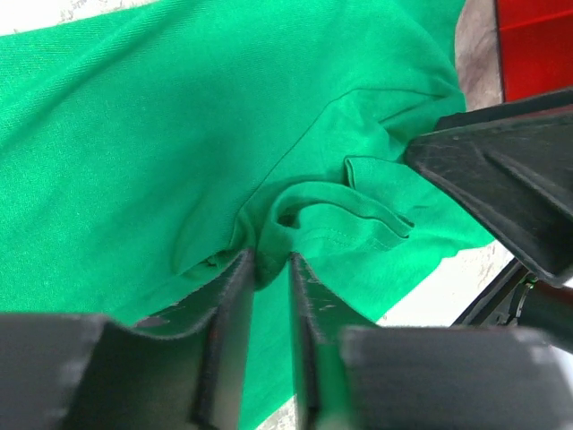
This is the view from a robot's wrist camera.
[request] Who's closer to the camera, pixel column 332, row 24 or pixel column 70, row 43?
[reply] pixel column 70, row 43
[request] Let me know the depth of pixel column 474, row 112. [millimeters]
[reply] 173 millimetres
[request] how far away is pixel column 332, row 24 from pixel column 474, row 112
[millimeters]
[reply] 82 millimetres
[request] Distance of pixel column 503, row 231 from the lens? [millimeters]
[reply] 141 millimetres
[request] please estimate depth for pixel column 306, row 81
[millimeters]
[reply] 169 millimetres
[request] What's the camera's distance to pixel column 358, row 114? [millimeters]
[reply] 199 millimetres
